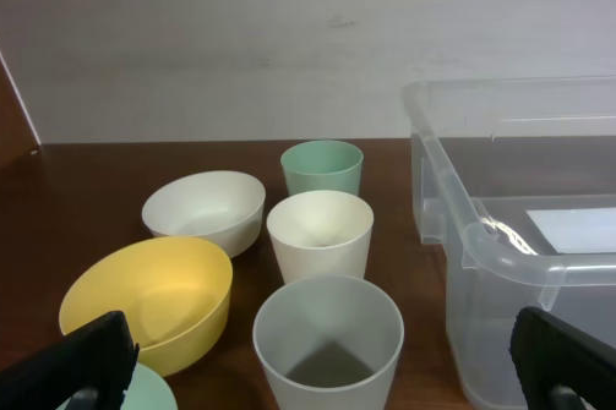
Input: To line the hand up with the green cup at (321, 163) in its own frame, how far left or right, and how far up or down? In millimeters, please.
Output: 7 millimeters left and 83 millimeters down.
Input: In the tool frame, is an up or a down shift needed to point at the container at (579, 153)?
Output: Down.
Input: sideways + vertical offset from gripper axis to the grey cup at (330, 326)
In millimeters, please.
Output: 2 millimeters right and 118 millimeters down.
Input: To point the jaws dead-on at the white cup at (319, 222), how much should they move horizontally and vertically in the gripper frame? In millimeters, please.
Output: 7 millimeters left and 97 millimeters down.
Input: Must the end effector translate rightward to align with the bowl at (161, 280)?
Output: Nope.
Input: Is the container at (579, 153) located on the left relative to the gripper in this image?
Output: Nope.
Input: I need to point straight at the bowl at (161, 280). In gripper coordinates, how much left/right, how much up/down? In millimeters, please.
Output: 144 millimeters left and 148 millimeters down.
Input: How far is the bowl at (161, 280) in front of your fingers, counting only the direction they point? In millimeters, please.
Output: 202 millimeters.
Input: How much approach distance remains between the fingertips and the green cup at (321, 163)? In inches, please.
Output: 12.2 inches.
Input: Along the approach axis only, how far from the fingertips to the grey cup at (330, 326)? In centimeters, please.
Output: 12.0 centimeters.
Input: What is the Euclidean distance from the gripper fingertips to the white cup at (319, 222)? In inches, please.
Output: 9.3 inches.
